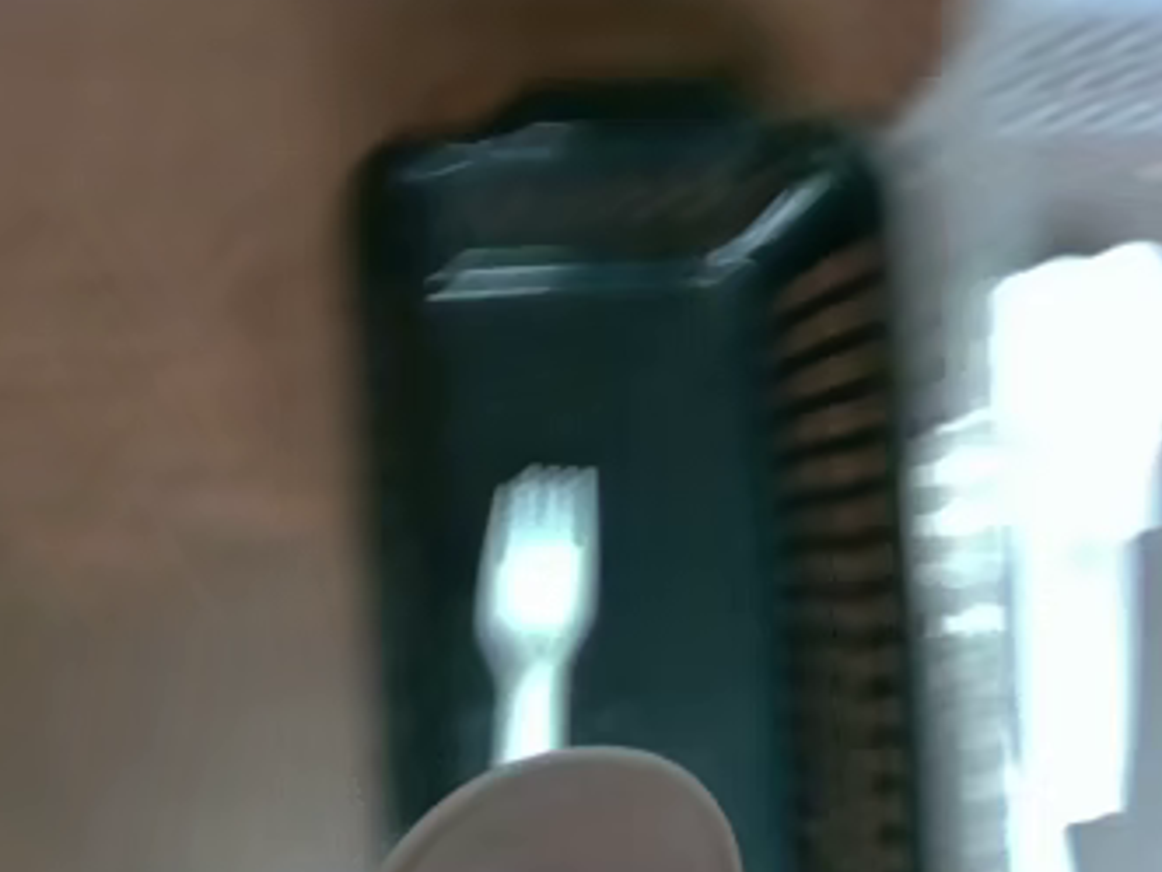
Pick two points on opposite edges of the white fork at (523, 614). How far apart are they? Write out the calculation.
Physical span ≈ 3.4 cm
Edge pixels: (477, 614), (593, 614)
Apparent span = 593 − 477 = 116 px
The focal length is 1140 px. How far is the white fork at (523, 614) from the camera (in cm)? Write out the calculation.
Distance = focal length × physical span ÷ apparent span = 1140 × 3.4 ÷ 116 = 33.4 cm
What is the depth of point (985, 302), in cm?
31.6
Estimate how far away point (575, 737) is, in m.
0.341
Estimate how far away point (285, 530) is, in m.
0.337
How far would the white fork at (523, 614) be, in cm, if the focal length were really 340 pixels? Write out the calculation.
Distance = focal length × physical span ÷ apparent span = 340 × 3.4 ÷ 116 = 10.0 cm
